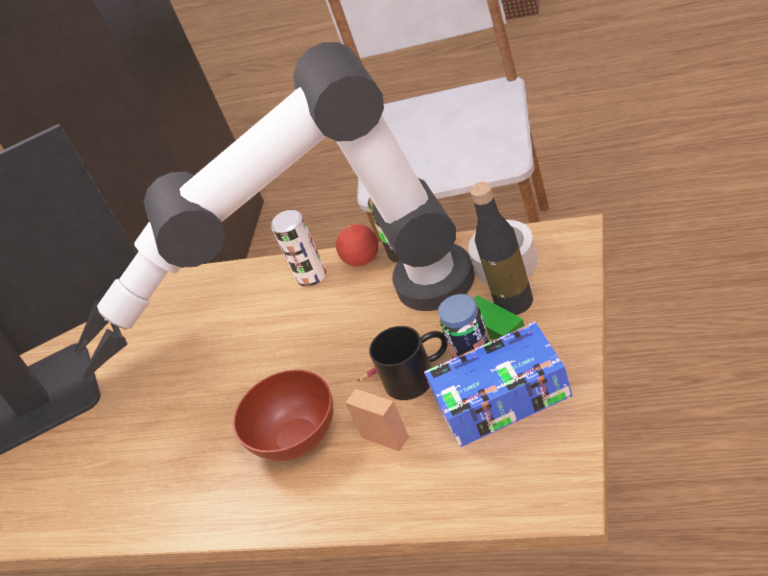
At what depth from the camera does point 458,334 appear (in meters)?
1.584

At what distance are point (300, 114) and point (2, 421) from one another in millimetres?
765

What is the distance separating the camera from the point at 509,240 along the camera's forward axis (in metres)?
1.627

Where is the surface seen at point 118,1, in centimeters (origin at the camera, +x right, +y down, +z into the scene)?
(-67.9, -73.3, 289.1)

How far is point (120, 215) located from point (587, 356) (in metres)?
2.002

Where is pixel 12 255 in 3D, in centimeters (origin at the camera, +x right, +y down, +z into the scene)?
(-56.5, -4.9, 171.7)

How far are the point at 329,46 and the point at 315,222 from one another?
198.6 centimetres

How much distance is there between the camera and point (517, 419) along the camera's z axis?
5.147ft

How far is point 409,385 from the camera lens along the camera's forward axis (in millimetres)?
1637

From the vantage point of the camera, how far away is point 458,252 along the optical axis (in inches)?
70.97

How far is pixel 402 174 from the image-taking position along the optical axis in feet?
5.343

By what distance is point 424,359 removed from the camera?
1637mm

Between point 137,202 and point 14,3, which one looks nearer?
point 14,3

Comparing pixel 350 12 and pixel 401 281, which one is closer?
pixel 401 281

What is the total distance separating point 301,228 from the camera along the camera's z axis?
5.980ft

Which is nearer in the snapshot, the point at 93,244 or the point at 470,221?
the point at 93,244

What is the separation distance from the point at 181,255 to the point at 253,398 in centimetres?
24.1
